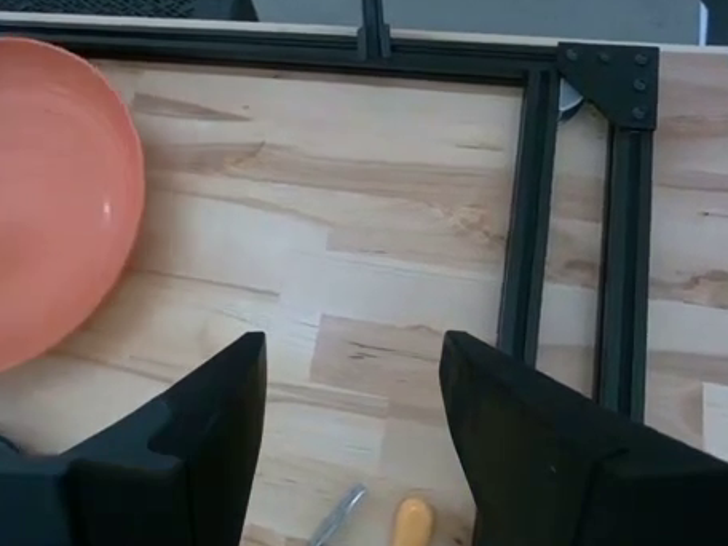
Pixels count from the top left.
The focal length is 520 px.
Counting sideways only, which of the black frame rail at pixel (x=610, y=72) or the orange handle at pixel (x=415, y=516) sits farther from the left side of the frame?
the black frame rail
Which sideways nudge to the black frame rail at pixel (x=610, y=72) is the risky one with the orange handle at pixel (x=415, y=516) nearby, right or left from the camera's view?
left
